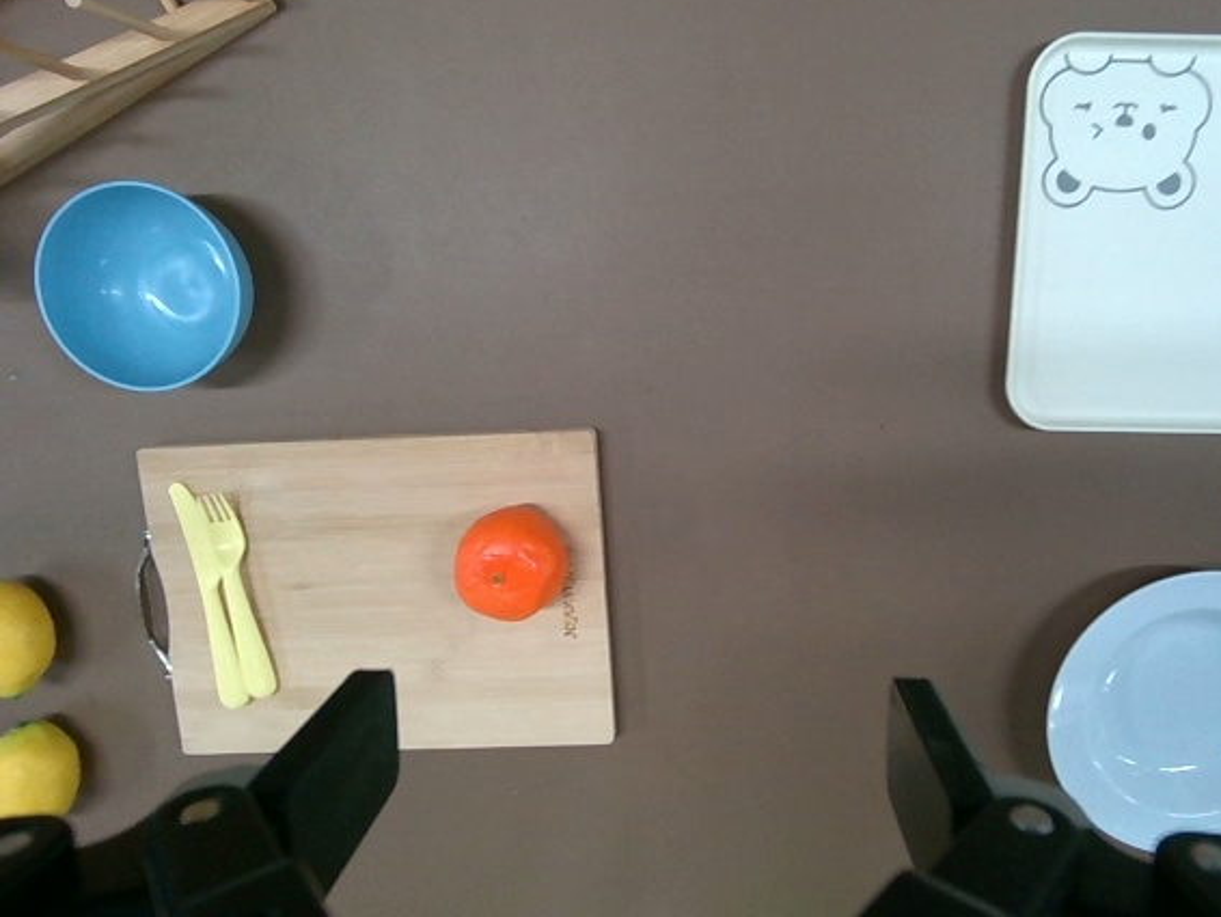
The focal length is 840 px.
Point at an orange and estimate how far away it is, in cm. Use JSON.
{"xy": [510, 555], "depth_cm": 54.3}
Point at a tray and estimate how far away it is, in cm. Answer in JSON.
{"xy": [1196, 292], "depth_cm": 57.7}
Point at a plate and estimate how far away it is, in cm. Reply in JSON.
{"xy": [1204, 695], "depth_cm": 61.8}
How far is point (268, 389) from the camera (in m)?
0.598
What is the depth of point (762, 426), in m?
0.598
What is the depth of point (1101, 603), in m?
0.617
